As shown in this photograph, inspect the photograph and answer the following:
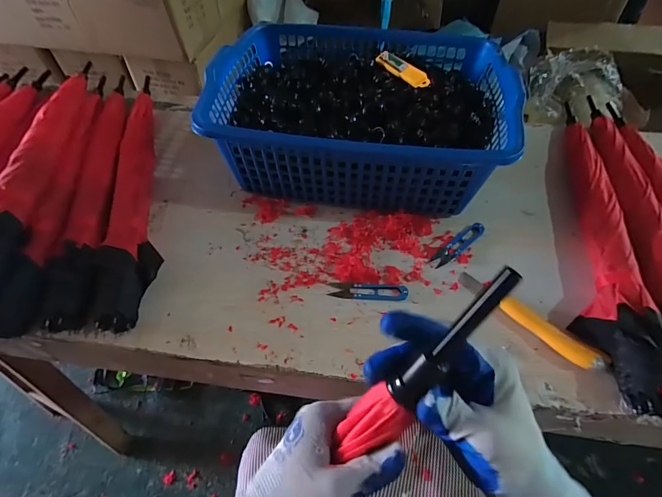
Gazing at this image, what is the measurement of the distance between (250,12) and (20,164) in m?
1.053

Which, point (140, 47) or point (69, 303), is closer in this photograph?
point (69, 303)

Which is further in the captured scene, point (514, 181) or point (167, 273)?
point (514, 181)

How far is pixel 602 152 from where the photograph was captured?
0.688 metres

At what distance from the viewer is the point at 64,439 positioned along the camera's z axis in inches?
42.23

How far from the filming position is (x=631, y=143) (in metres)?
0.696

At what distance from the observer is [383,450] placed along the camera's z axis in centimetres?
24.6

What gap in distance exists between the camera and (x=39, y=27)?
1.052 metres

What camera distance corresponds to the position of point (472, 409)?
23.5 centimetres

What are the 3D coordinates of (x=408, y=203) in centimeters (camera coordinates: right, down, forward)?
(12.6, -7.3, 59.4)

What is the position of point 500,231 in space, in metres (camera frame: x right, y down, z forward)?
(0.280, -0.029, 0.606)

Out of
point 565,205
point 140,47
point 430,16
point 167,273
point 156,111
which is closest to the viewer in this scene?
point 167,273

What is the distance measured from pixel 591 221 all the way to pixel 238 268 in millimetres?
558

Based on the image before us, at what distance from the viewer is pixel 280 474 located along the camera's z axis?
0.255 meters

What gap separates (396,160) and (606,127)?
497 millimetres

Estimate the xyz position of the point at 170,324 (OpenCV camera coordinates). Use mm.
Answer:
(-221, 105, 505)

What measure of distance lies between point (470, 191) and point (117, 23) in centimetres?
105.6

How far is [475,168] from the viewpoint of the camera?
0.514m

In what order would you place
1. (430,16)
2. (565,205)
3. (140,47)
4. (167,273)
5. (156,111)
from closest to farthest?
(167,273) < (565,205) < (156,111) < (140,47) < (430,16)

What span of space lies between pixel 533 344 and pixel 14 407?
4.657 ft

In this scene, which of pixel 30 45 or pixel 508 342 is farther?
pixel 30 45

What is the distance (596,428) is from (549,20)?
1755 mm

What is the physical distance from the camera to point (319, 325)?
50.7cm
